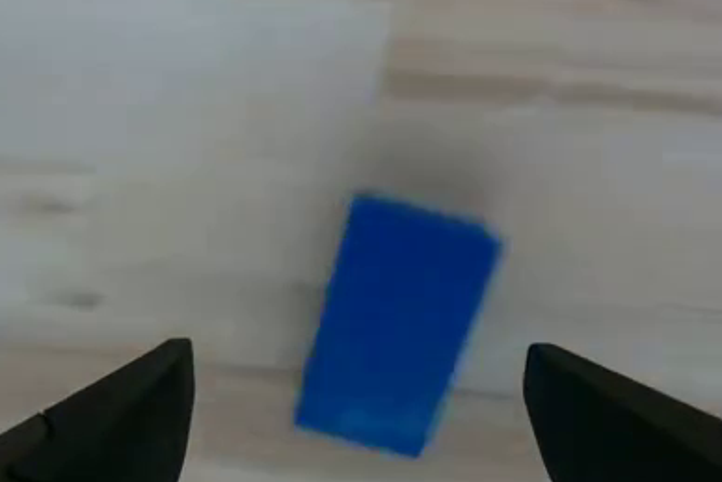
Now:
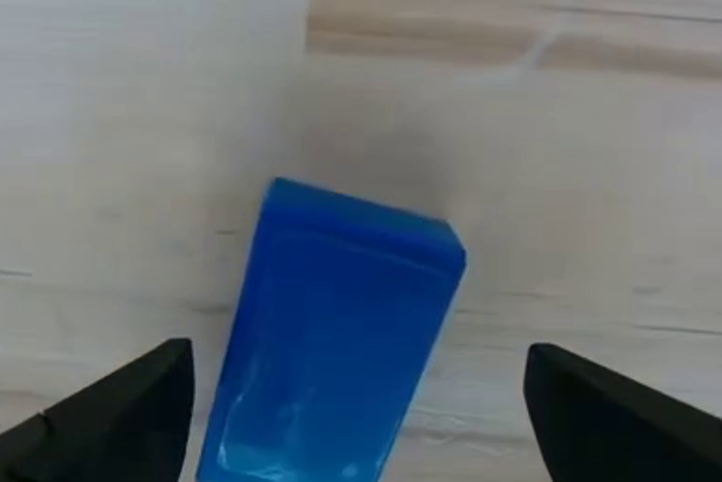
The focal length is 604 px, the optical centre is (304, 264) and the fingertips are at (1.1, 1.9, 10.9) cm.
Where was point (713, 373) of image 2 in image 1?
[715, 343]
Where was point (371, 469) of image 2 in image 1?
[426, 417]
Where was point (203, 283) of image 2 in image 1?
[303, 272]
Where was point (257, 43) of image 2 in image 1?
[346, 91]
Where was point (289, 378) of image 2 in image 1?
[360, 347]
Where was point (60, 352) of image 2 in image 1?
[190, 325]
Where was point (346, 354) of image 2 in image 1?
[409, 323]
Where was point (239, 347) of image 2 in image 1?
[326, 320]
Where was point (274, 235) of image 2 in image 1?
[356, 236]
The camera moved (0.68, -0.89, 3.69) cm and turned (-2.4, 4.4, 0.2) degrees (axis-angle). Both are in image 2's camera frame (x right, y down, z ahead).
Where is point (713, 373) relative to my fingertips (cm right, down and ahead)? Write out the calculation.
Same point in image 1: (715, 343)
Lens distortion: small
With the camera's turn undone = (715, 343) rotated by (2.4, -4.4, -0.2) degrees = (649, 313)
Shift in x = 649 - 713 = -64 px
Pixels from centre = 649 - 304 = 345 px
Depth = (focal length * move right - pixels from centre * move ahead) / shift = (604 * 0.68 - 345 * 3.69) / (-64) = (410.72 - 1273.05) / (-64) = -862.33 / (-64) = 13.5 cm
Right of the camera = (x - centre x) * depth / focal length = (713 - 304) * 13.5 / 604 = 9.1 cm
Down from the camera = (y - centre y) * depth / focal length = (373 - 264) * 13.5 / 604 = 2.4 cm
From the fingertips = (right, down, depth) - fingertips = (9.1, 2.4, 13.5) - (1.1, 1.9, 10.9) = (8.0, 0.5, 2.6) cm
Between the fingers? no
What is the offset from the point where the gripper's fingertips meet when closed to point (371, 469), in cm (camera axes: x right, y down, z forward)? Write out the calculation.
Same point in image 1: (426, 417)
Lens distortion: small
With the camera's turn undone = (426, 417) rotated by (2.4, -4.4, -0.2) degrees = (378, 388)
Shift in y = 388 - 469 = -81 px
Pixels from centre = 388 - 264 = 124 px
Depth = (focal length * move down - pixels from centre * move ahead) / shift = (604 * (-0.89) - 124 * 3.69) / (-81) = (-537.56 - 457.56) / (-81) = -995.12 / (-81) = 12.3 cm
Right of the camera = (x - centre x) * depth / focal length = (371 - 304) * 12.3 / 604 = 1.4 cm
Down from the camera = (y - centre y) * depth / focal length = (469 - 264) * 12.3 / 604 = 4.2 cm
From the fingertips = (right, down, depth) - fingertips = (1.4, 4.2, 12.3) - (1.1, 1.9, 10.9) = (0.3, 2.3, 1.4) cm
Between the fingers? no
